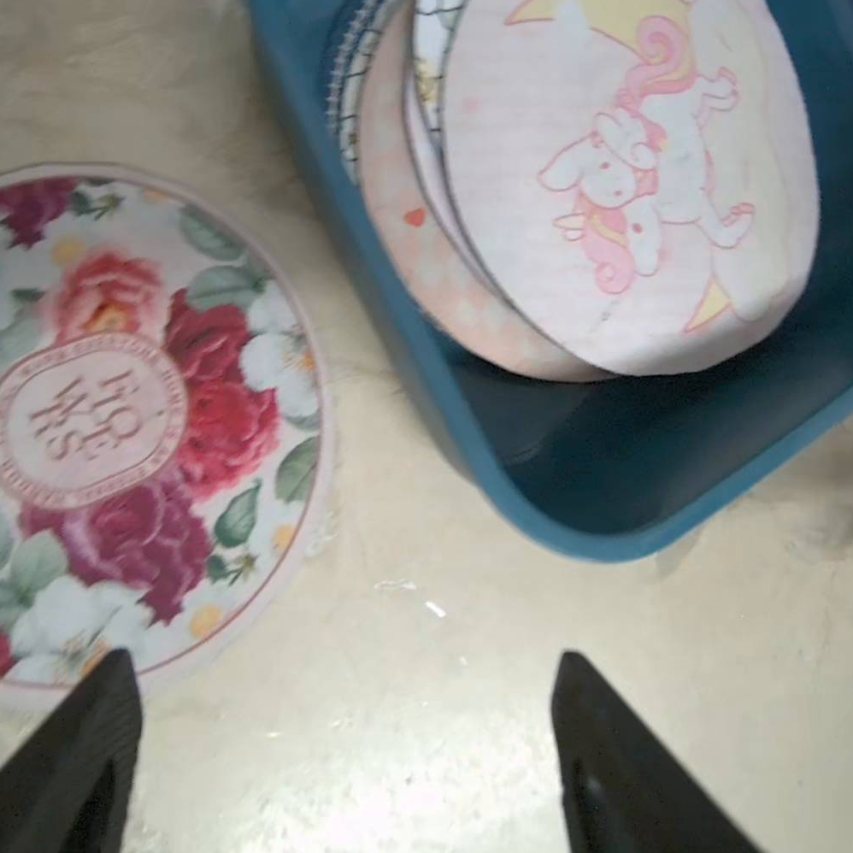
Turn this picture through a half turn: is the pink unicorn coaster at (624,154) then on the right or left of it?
Left.
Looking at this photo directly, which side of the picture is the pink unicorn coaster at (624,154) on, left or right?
Right.
